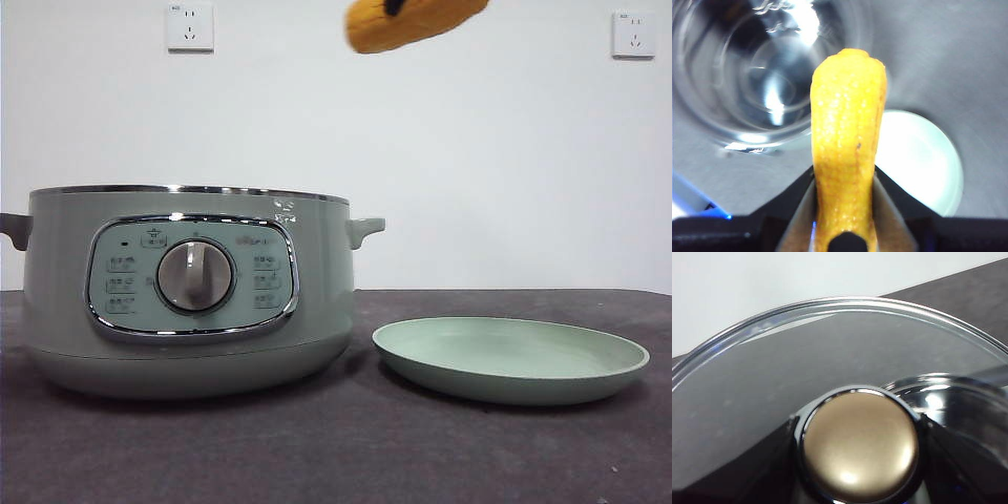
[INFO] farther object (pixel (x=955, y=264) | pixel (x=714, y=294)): pixel (x=955, y=264)
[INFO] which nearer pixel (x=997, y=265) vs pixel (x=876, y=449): pixel (x=876, y=449)
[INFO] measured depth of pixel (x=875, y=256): 77.4 cm
